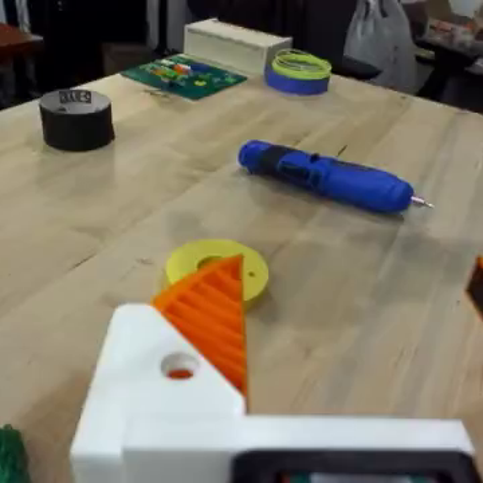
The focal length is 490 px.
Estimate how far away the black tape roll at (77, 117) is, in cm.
56.7
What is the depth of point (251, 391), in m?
0.345
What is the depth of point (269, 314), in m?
0.408
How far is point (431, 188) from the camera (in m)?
0.631
